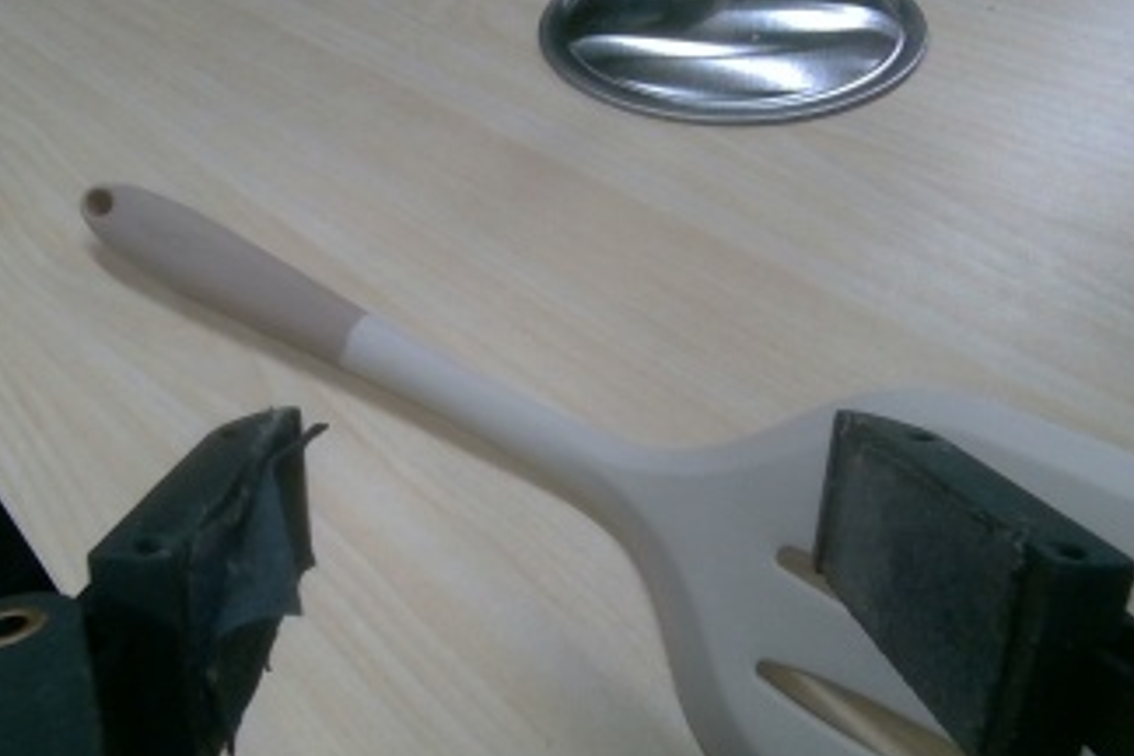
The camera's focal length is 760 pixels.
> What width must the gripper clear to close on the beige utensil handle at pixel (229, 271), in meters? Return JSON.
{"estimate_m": 0.021}
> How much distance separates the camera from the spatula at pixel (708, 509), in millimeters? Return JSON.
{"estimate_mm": 167}
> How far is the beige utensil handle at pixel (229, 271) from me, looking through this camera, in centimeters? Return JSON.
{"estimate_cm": 21.7}
